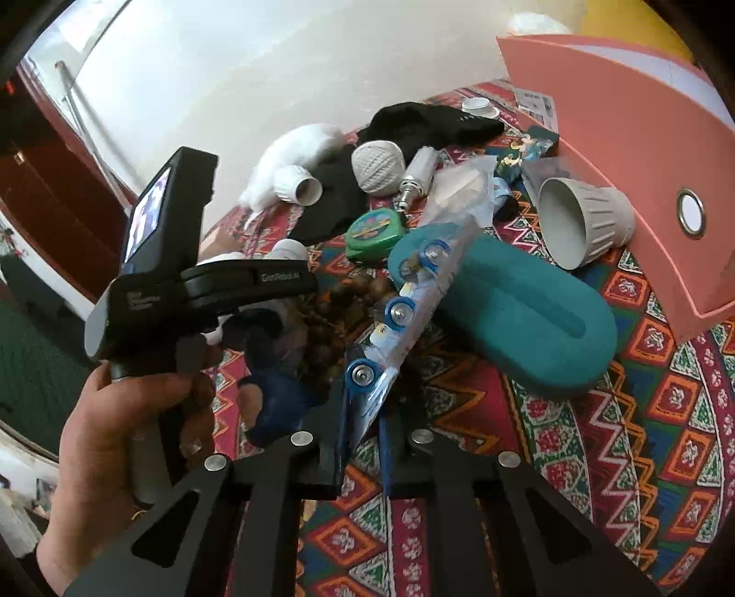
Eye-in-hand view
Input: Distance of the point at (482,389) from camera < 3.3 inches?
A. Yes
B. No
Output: B
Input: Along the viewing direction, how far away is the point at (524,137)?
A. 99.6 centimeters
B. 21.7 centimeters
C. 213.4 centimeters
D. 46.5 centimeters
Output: B
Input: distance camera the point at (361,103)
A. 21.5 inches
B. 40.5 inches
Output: A
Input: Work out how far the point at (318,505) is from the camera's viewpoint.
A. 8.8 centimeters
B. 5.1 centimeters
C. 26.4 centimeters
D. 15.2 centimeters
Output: D
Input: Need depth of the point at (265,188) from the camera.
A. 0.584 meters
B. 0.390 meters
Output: B
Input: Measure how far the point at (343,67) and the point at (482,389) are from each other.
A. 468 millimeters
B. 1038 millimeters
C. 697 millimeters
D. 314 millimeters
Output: C
